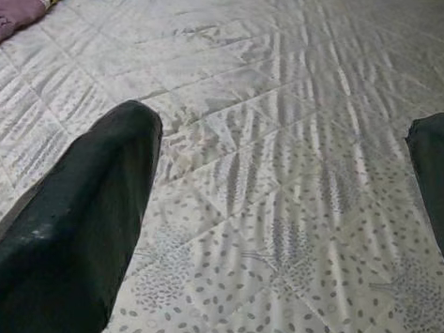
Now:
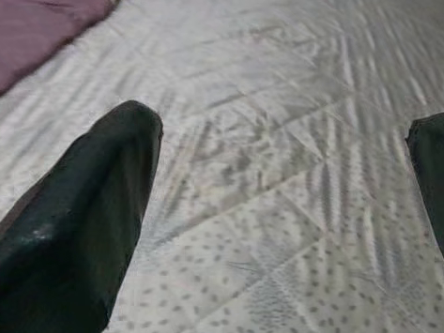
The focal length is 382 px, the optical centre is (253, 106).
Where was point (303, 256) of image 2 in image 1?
[200, 240]
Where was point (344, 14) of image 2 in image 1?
[283, 12]
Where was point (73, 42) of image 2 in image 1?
[0, 45]
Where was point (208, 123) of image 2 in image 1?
hidden
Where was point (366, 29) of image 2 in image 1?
[302, 26]
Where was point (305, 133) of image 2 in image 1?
[221, 124]
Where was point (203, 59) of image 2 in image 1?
[131, 58]
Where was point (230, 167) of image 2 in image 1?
hidden
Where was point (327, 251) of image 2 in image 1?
[225, 235]
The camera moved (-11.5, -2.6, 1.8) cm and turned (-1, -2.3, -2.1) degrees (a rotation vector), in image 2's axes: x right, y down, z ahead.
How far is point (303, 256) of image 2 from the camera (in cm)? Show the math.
Same point in image 1: (200, 240)
Lens distortion: small
Corrected for the turn = (200, 240) rotated by (1, 2.3, 2.1) degrees = (211, 230)
Disparity in x = 211 − 303 = -92 px
Pixels from centre = 211 − 253 = -42 px
Depth = (focal length × move right − pixels from centre × move ahead) / disparity = (382 × (-11.5) − (-42) × 1.8) / (-92) = (-4393 − (-75.6)) / (-92) = -4317.4 / (-92) = 46.9 cm
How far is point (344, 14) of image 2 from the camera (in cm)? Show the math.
Same point in image 1: (283, 12)
Lens distortion: small
Corrected for the turn = (283, 12) rotated by (1, 2.3, 2.1) degrees = (302, 6)
Disparity in x = 302 − 344 = -42 px
Pixels from centre = 302 − 253 = 49 px
Depth = (focal length × move right − pixels from centre × move ahead) / disparity = (382 × (-11.5) − 49 × 1.8) / (-42) = (-4393 − 88.2) / (-42) = -4481.2 / (-42) = 106.7 cm
